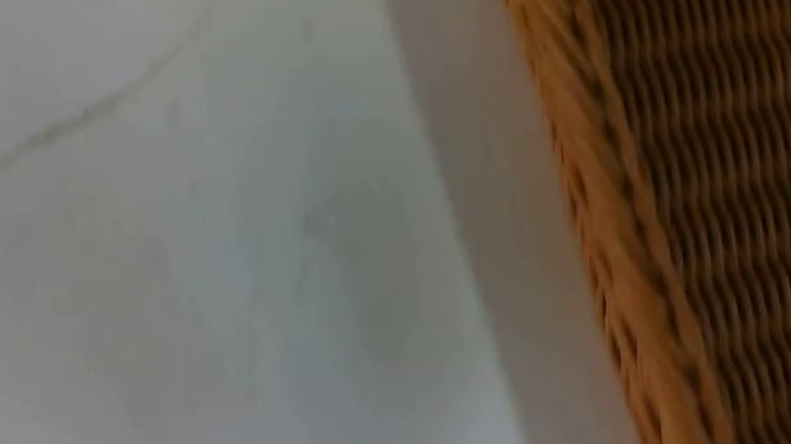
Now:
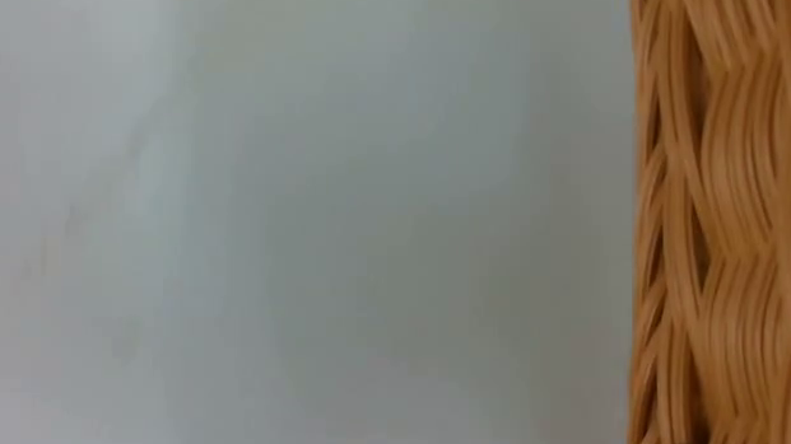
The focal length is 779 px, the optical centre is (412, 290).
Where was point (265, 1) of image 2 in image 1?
out of view
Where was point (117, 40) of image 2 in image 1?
out of view
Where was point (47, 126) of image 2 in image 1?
out of view
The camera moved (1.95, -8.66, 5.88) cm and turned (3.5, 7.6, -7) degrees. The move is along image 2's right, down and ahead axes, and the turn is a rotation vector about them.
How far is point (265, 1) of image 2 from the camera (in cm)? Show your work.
Match in image 1: out of view, so can't triangulate
Estimated depth ≈ 21.0 cm
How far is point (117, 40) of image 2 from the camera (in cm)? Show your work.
Match in image 1: out of view, so can't triangulate
Estimated depth ≈ 19.7 cm
